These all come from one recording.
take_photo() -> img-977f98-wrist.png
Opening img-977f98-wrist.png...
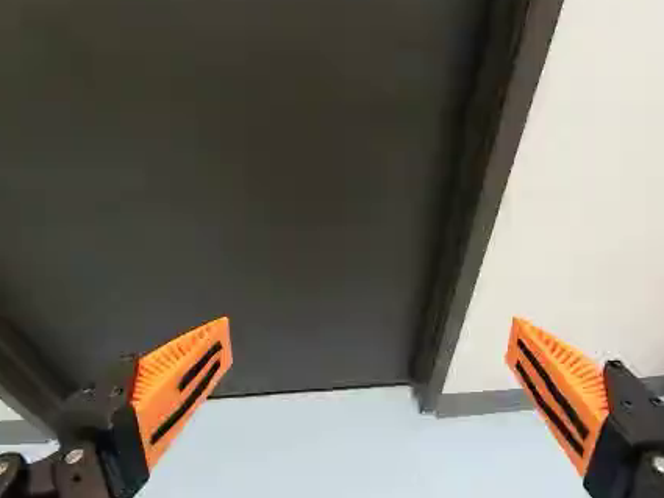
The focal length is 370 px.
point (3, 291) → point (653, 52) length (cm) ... 113
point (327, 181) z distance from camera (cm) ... 61
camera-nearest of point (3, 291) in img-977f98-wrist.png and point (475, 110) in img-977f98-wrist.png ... point (475, 110) in img-977f98-wrist.png
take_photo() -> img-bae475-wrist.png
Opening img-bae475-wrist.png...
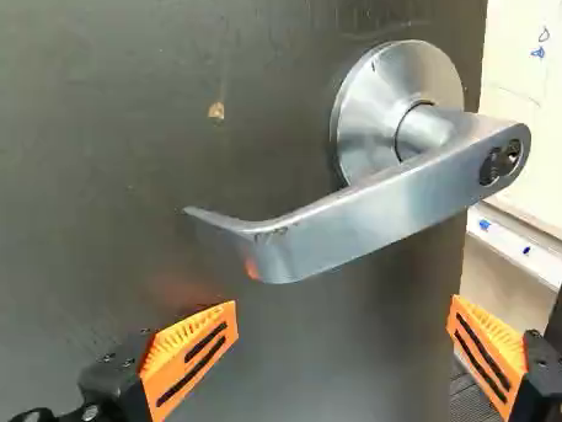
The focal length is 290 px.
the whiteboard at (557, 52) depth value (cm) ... 40
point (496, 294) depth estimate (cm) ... 77
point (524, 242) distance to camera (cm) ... 50
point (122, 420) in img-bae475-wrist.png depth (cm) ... 11
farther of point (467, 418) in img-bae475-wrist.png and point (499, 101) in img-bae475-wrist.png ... point (467, 418) in img-bae475-wrist.png
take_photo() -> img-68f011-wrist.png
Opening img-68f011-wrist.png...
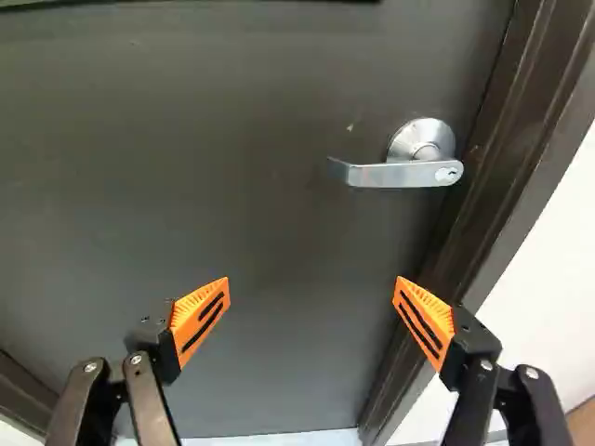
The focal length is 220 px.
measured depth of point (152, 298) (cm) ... 40
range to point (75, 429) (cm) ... 8
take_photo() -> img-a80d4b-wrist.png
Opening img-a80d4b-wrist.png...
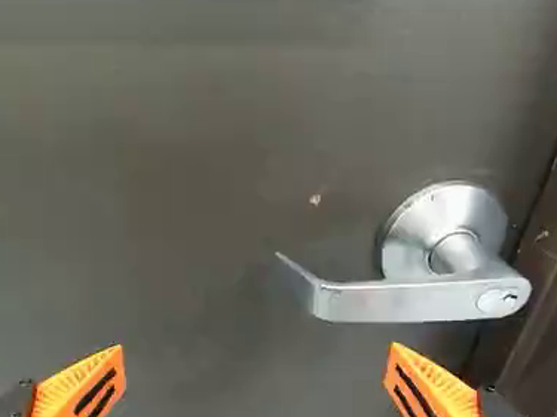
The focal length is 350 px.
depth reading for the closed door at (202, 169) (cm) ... 22
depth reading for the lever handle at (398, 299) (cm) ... 19
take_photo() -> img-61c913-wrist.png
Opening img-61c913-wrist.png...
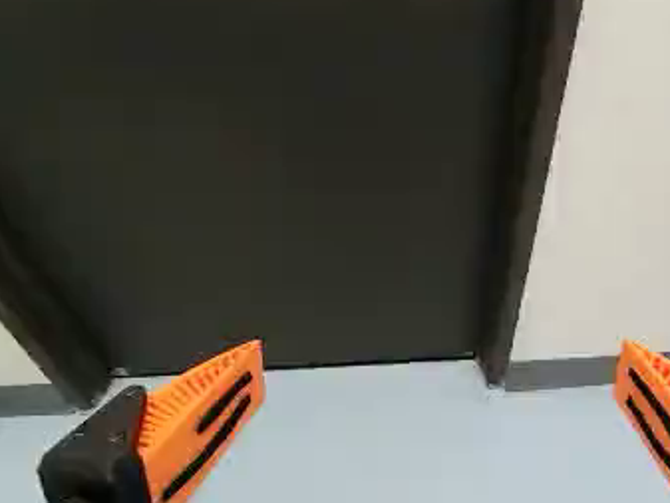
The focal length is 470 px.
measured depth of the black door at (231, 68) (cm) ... 73
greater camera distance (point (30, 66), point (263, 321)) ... point (263, 321)
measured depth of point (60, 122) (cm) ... 83
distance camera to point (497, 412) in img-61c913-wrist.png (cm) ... 98
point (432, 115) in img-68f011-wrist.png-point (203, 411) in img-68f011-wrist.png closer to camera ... point (432, 115) in img-68f011-wrist.png
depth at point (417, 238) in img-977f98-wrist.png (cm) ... 69
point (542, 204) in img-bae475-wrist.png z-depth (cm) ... 48
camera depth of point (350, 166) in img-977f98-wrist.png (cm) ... 59
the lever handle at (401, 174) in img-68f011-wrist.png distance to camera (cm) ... 23
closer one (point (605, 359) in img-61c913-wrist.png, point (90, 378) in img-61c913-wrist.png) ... point (605, 359) in img-61c913-wrist.png
